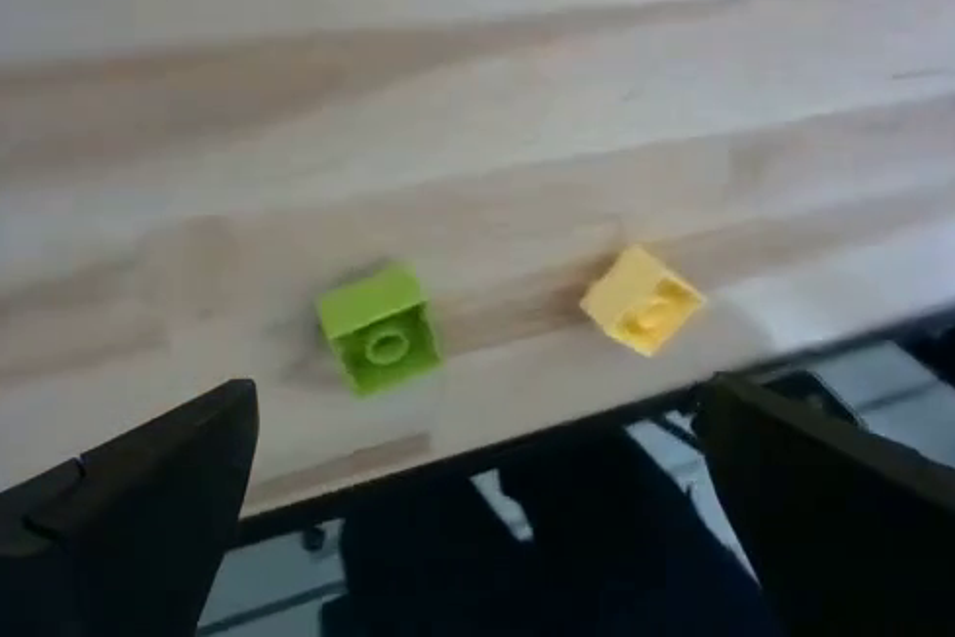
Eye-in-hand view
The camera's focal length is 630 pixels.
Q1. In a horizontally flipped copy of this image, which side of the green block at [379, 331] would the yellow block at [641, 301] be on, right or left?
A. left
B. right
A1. A. left

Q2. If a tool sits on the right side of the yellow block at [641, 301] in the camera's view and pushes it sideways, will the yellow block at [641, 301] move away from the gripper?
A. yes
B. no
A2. B. no

